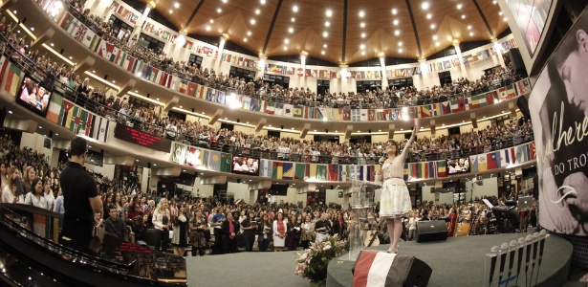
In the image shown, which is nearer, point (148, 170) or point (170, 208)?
point (170, 208)

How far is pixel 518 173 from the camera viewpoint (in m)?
19.2

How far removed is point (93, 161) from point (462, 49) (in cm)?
2445

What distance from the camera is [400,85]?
28531 millimetres

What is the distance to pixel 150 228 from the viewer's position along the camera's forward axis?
28.9ft

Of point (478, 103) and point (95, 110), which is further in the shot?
point (478, 103)

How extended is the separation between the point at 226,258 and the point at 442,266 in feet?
16.3

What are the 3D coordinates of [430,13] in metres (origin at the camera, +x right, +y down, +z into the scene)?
(8.96, -8.49, 24.36)

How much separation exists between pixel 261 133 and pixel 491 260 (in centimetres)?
2519

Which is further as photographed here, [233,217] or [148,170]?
[148,170]

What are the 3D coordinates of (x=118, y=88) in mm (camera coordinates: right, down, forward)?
(-9950, -3110, 21031)

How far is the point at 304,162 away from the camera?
74.0 feet

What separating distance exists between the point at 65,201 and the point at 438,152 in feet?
72.2

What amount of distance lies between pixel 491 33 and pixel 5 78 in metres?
26.3

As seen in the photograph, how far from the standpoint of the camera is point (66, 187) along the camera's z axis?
2732 mm

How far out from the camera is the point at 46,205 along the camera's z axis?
20.7 feet

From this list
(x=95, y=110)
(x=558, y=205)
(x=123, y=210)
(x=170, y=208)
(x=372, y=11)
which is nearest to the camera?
(x=558, y=205)

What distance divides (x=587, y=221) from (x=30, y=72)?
14179 millimetres

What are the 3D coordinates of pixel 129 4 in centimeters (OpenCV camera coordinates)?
(-999, -845, 2259)

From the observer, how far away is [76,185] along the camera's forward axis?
8.97 feet

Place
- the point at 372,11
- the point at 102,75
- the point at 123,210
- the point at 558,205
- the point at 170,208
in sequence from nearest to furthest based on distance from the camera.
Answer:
the point at 558,205 < the point at 123,210 < the point at 170,208 < the point at 102,75 < the point at 372,11

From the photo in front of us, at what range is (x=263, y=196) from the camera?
2558 centimetres

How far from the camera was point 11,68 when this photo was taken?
1056 centimetres
